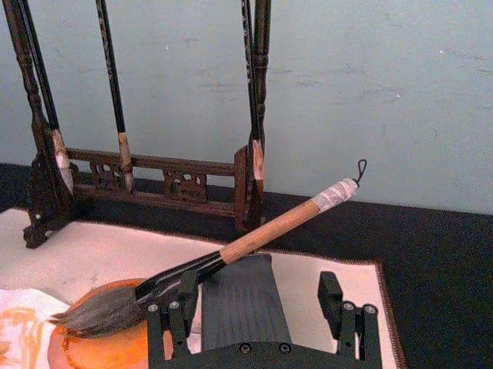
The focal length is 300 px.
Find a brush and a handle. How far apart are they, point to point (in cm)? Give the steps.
Brush: at (113, 310), depth ≈ 22.4 cm
Handle: at (344, 188), depth ≈ 22.5 cm
Offset in the image plane ≈ 19.5 cm
Depth offset = 22.5 - 22.4 = 0.1 cm
Straight-line distance = √(offset in the image plane² + depth offset²) = √(19.5² + 0.1²) = 19.5 cm
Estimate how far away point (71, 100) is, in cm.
50.0
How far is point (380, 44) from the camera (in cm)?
36.4
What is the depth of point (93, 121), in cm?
50.8
